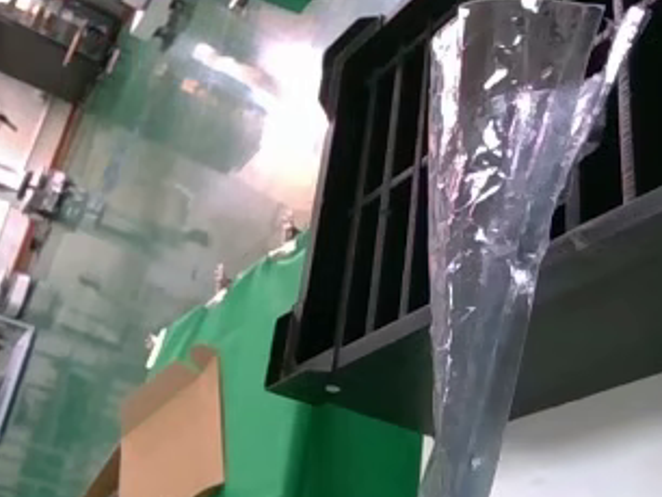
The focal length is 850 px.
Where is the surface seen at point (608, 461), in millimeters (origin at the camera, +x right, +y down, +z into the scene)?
(178, 136, 528)

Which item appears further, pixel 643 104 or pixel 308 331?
pixel 308 331

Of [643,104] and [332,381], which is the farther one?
[332,381]

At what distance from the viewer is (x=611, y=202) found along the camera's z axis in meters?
0.48

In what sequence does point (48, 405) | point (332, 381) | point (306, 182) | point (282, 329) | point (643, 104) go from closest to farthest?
point (643, 104) → point (332, 381) → point (282, 329) → point (306, 182) → point (48, 405)

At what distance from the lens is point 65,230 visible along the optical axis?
23.981ft

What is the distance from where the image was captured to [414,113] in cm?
68.3

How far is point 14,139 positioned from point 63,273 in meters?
1.90

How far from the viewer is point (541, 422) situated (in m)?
0.59

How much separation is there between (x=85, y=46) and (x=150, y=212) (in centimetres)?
340.0

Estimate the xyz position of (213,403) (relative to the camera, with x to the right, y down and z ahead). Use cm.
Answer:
(-15.9, 21.3, 118.7)

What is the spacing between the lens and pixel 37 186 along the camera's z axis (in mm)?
7796

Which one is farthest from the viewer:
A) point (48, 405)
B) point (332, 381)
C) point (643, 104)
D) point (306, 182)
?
point (48, 405)

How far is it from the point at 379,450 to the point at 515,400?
440 millimetres

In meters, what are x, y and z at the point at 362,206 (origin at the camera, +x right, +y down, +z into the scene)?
(0.026, -0.033, 0.677)

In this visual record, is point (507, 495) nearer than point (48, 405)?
Yes

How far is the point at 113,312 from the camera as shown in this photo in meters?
5.04

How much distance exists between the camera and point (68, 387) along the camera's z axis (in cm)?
534.0

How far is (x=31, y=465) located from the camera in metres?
5.41

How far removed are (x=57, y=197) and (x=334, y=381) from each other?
7.74 meters

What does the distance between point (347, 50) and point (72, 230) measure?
6.71 m

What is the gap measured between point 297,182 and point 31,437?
3.27 m

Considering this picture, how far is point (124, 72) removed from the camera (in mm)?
7717
